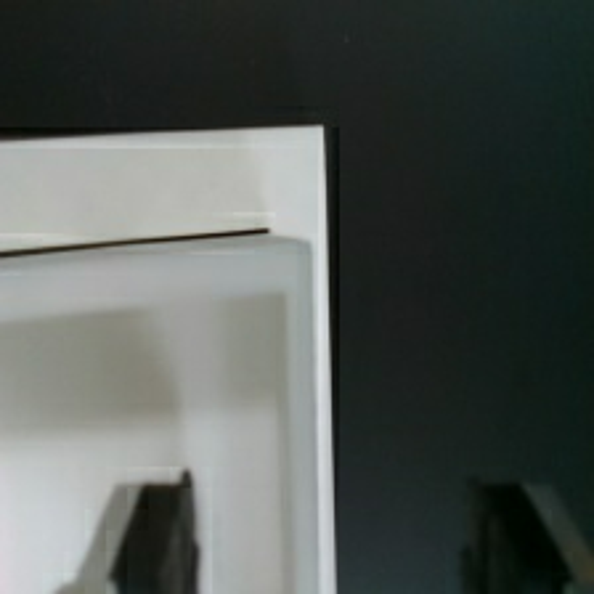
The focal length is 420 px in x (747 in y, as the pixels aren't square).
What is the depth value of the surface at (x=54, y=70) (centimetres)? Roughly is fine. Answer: Approx. 17 cm.
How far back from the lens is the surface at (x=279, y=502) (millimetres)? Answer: Approx. 158 mm.
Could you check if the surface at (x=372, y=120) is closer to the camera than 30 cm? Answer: Yes.
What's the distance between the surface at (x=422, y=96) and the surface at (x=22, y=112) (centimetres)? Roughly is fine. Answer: Approx. 16 cm.
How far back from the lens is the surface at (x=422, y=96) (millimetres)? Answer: Approx. 185 mm.
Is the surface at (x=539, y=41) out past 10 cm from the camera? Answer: Yes.
